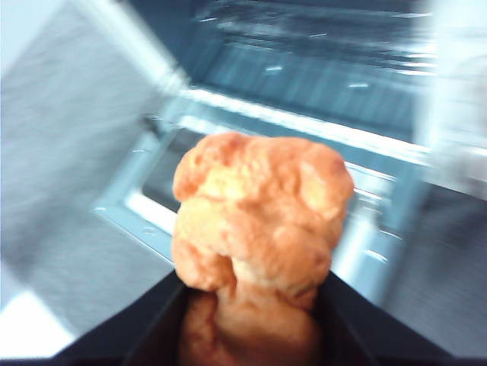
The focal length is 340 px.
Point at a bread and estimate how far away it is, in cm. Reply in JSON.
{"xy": [259, 222], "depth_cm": 8.4}
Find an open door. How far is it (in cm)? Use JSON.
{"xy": [153, 191], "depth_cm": 41.4}
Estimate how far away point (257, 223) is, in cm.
8.3
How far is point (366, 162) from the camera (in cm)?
30.8
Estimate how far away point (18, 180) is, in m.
0.53
